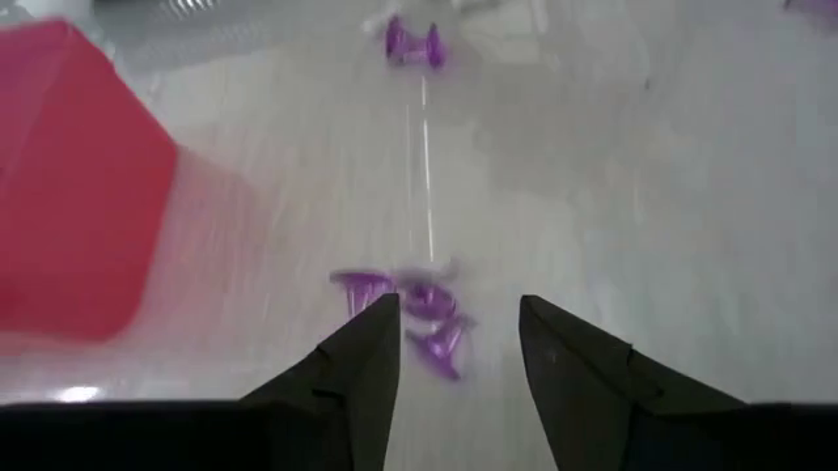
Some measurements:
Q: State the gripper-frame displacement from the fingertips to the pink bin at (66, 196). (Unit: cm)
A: left: 14.0 cm / up: 1.8 cm / forward: 5.1 cm
